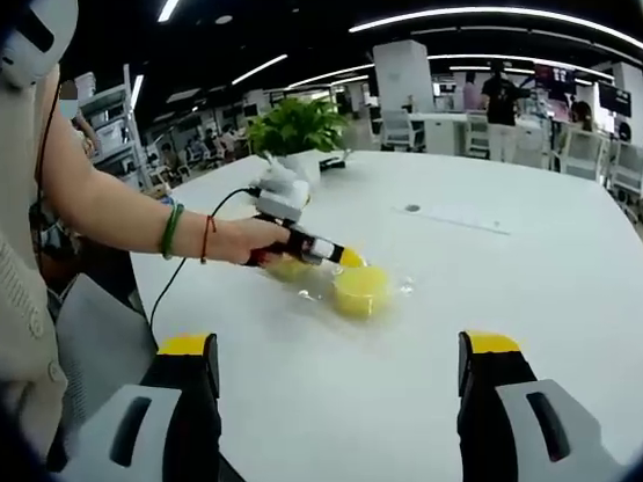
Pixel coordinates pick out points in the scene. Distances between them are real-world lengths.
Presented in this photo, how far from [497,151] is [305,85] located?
423.2cm

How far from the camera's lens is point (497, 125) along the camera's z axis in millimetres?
1931

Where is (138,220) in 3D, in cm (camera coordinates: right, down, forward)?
(-23.2, -2.2, 24.5)

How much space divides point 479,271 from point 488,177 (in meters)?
0.51

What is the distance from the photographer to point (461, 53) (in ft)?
12.15

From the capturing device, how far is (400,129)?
311.0 centimetres

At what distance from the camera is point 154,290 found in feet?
1.53

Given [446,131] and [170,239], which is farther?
[446,131]

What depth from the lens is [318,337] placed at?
1.008ft

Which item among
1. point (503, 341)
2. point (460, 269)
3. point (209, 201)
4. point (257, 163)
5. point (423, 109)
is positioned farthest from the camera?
point (423, 109)

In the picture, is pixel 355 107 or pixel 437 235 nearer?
pixel 437 235

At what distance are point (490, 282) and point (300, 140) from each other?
0.69 meters

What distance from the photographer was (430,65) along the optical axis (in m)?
4.27

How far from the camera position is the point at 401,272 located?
0.38 meters

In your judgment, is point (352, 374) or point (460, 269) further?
point (460, 269)

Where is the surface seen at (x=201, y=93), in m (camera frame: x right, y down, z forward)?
(-2.820, -3.298, 4.340)

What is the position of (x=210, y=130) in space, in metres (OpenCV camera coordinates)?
(-2.599, -2.492, 4.797)

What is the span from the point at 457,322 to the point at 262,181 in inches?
12.77

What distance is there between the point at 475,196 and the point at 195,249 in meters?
0.66

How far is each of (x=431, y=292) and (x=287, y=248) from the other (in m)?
0.22

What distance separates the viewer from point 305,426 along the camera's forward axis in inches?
7.91

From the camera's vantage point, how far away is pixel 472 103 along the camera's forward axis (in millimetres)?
3516

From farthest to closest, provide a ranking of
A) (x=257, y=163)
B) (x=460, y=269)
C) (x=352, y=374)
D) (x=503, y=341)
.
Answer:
(x=257, y=163) → (x=460, y=269) → (x=352, y=374) → (x=503, y=341)
